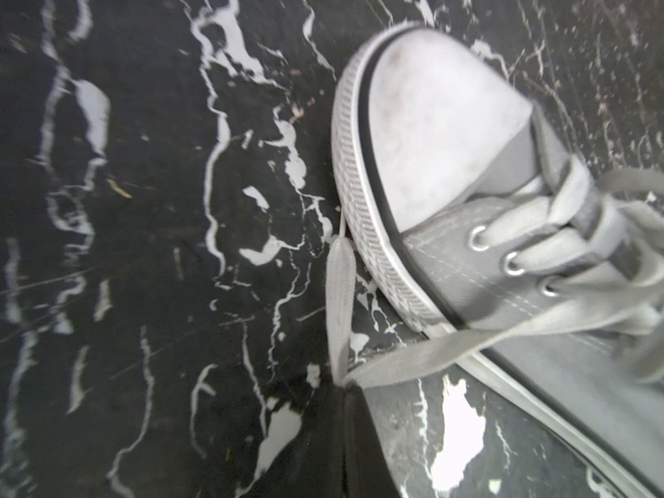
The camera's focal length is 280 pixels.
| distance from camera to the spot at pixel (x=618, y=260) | 8.6 centimeters |
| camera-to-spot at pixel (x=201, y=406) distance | 9.8 centimeters |
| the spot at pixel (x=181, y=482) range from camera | 9.4 centimeters |
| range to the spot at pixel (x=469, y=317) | 9.3 centimeters |
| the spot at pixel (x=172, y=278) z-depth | 10.1 centimeters |
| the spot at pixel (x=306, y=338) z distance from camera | 10.7 centimeters |
